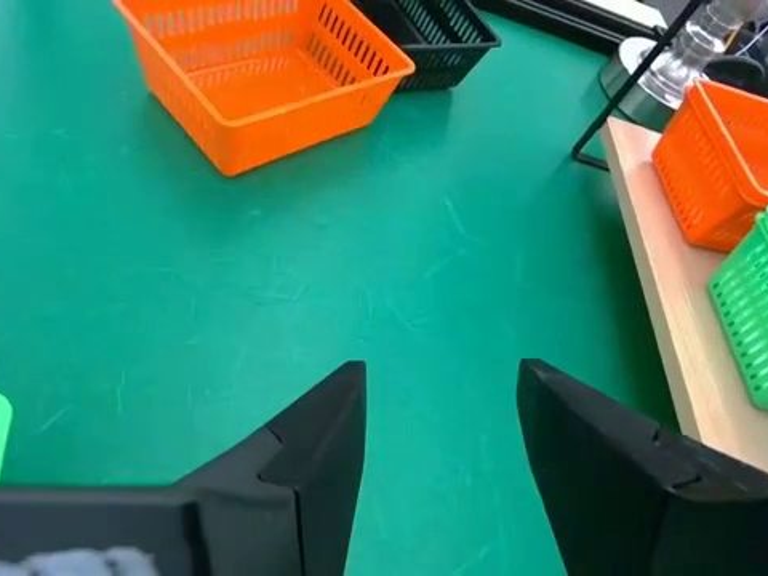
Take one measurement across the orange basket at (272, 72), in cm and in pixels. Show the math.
Actual size ≈ 15.4 cm
Edge pixels: (149, 88), (394, 88)
Apparent size = 394 - 149 = 245 px
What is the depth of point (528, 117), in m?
0.459
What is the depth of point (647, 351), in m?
0.352
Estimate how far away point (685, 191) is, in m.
0.356
